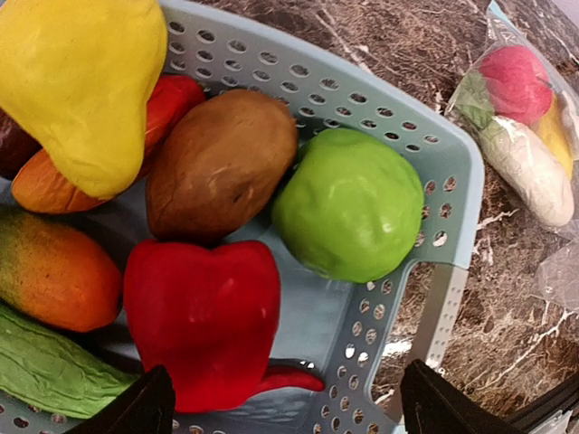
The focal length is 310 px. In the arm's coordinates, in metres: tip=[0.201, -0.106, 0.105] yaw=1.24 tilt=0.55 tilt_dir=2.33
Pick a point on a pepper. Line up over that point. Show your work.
Pepper: at (202, 306)
Spot straight below the gripper: (266, 348)
Error right in the picture: about -0.026 m
Error up in the picture: about 0.022 m
Picture right, in the arm's axes = (cos(yaw), sin(yaw)) = (cos(1.24), sin(1.24)) = (0.325, 0.946)
Picture up, in the arm's axes = (-sin(yaw), cos(yaw)) = (-0.946, 0.325)
Move = error right * picture right + error up * picture up = -0.026 * (0.325, 0.946) + 0.022 * (-0.946, 0.325) = (-0.029, -0.017) m
Goal = tip + move = (0.201, -0.106) + (-0.029, -0.017) = (0.172, -0.123) m
Length of the move = sqrt((-0.029)^2 + (-0.017)^2) = 0.034 m
Lined up already (within 0.02 m)? 0.034 >= 0.02, so no
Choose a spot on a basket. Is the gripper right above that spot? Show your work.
Basket: at (336, 323)
Spot straight below the gripper: (266, 348)
Error right in the picture: about 0.058 m
Error up in the picture: about -0.009 m, ignoring height (the point only appears above the landing spot because of the viewpoint)
Picture right, in the arm's axes = (cos(yaw), sin(yaw)) = (cos(1.24), sin(1.24)) = (0.325, 0.946)
Picture up, in the arm's axes = (-sin(yaw), cos(yaw)) = (-0.946, 0.325)
Move = error right * picture right + error up * picture up = 0.058 * (0.325, 0.946) + (-0.009) * (-0.946, 0.325) = (0.027, 0.052) m
Goal = tip + move = (0.201, -0.106) + (0.027, 0.052) = (0.228, -0.054) m
Length of the move = sqrt(0.027^2 + 0.052^2) = 0.059 m
Lined up (within 0.02 m)? 0.059 >= 0.02, so no
